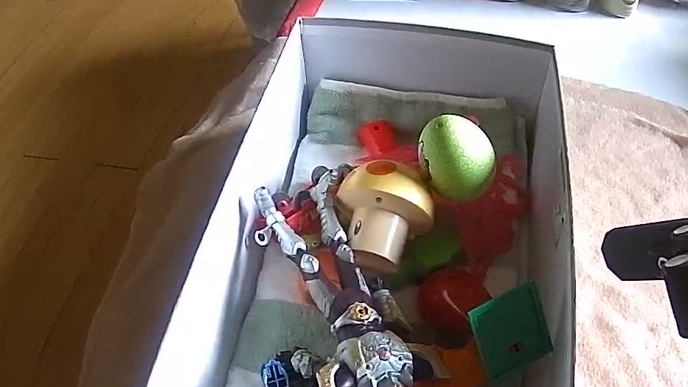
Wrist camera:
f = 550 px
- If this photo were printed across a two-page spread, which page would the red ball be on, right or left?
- Right.
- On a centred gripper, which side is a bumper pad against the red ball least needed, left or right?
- Left.
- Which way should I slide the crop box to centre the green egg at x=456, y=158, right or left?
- Right.
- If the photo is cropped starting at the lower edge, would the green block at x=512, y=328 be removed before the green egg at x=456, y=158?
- Yes.
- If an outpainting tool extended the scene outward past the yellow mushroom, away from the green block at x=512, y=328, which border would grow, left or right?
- Left.
